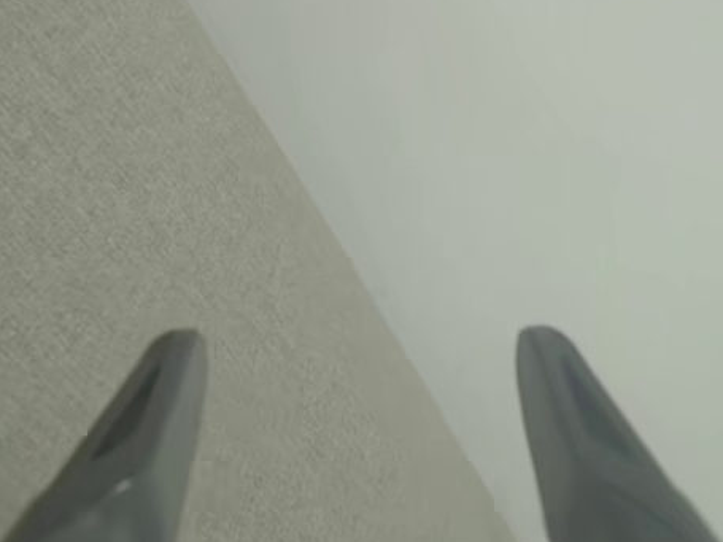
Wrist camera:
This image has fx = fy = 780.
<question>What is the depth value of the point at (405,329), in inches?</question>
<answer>28.0 inches</answer>
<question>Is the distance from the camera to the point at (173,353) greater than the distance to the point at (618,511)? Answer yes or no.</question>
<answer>Yes</answer>
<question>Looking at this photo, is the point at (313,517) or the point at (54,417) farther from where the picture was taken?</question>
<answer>The point at (313,517)</answer>
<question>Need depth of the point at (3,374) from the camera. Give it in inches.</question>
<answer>8.1 inches</answer>
